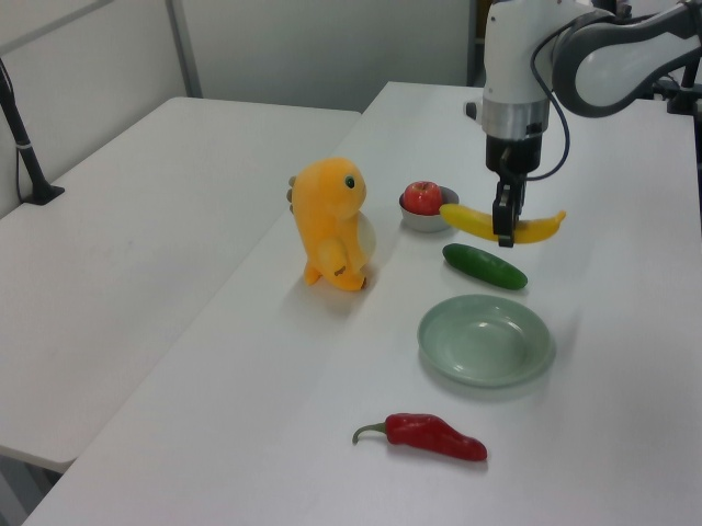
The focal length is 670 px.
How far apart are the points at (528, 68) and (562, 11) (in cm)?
7.6
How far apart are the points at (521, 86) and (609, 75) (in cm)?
13.1
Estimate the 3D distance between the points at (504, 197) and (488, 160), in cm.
5.7
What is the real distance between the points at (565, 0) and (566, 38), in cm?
5.7
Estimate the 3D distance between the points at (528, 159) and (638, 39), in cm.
21.9
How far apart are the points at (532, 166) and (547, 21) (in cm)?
19.1
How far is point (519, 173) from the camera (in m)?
0.915
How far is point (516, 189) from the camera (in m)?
0.935
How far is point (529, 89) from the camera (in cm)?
84.9
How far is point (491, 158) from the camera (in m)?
0.924
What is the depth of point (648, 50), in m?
0.729
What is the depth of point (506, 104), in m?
0.861
